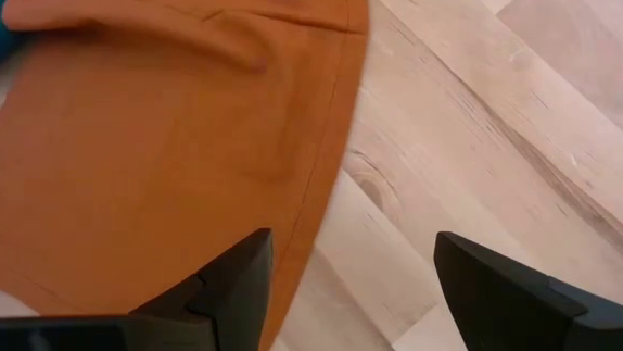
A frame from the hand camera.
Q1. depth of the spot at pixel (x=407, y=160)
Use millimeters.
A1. It's roughly 212mm from the lens.

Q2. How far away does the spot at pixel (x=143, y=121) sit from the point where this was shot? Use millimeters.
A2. I'd estimate 228mm.

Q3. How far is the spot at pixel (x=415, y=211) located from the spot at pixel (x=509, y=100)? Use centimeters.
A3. They're about 9.1cm apart.

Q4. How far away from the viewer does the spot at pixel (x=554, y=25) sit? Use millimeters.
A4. Its depth is about 221mm.

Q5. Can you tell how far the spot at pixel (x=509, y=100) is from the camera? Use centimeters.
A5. Close to 21.4cm.

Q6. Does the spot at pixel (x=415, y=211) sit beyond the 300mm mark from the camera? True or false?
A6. false

